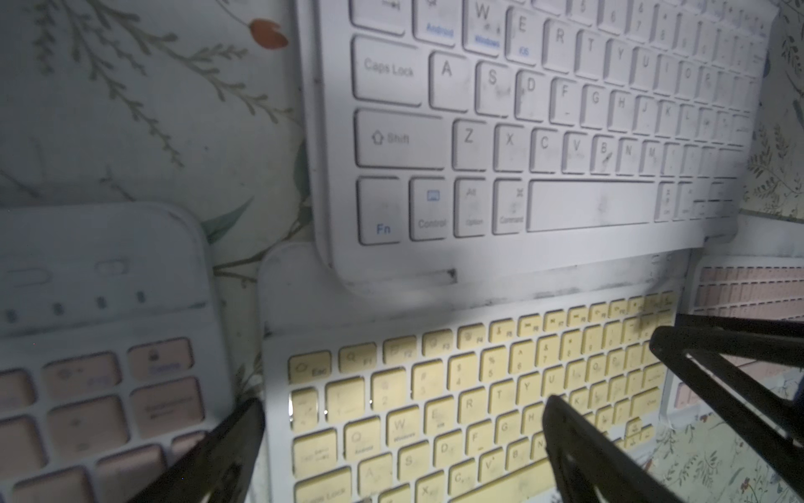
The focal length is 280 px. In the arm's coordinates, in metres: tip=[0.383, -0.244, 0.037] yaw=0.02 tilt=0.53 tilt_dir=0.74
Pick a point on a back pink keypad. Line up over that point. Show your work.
Back pink keypad: at (85, 428)
Spot straight below the gripper: (382, 380)
Error right in the image ~ -0.088 m
Error up in the image ~ 0.008 m, after correcting for the viewing angle (in raw pixels, the point is below the landing spot)
Image right, in the arm's axes = (cos(yaw), sin(yaw)) = (cos(0.02), sin(0.02)) = (1.000, 0.020)
Image up, in the arm's axes = (-sin(yaw), cos(yaw)) = (-0.020, 1.000)
Move = error right * image right + error up * image up = -0.088 * (1.000, 0.020) + 0.008 * (-0.020, 1.000) = (-0.088, 0.006) m
Goal = tip + move = (0.383, -0.244) + (-0.088, 0.006) = (0.295, -0.238) m
Length of the move = sqrt((-0.088)**2 + 0.006**2) = 0.088 m
Lined up to begin with (within 0.02 m)? 0.088 >= 0.02, so no
